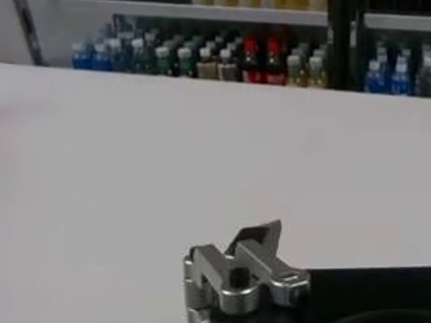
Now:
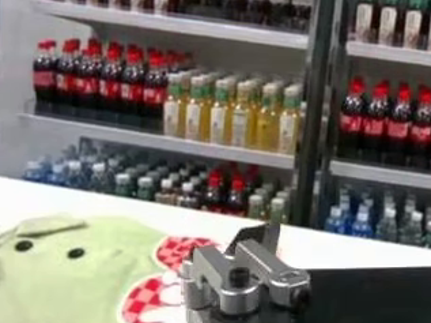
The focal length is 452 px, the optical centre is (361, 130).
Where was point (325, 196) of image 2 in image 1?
[362, 51]
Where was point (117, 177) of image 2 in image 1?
[157, 51]
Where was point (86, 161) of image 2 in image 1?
[124, 38]
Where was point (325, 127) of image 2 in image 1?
out of view
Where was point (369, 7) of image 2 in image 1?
out of view
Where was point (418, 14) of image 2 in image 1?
out of view
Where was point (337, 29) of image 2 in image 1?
out of view
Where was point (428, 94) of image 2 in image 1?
out of view
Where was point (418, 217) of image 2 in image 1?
out of view
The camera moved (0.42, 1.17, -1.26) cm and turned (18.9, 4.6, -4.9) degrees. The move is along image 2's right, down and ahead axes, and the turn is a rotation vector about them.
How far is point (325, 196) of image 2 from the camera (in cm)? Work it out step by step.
Same point in image 1: (362, 51)
Lens distortion: small
With the camera's turn undone = (362, 51) rotated by (-18.9, -4.6, 4.9) degrees = (326, 200)
Parallax in y = 200 - 196 = 4 px, too small to triangulate
Depth: about 136.8 cm
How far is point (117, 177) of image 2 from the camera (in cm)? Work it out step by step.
Same point in image 1: (157, 51)
Lens distortion: small
With the camera's turn undone = (157, 51) rotated by (-18.9, -4.6, 4.9) degrees = (115, 182)
Parallax in y = 182 - 177 = 5 px, too small to triangulate
Depth: about 141.9 cm
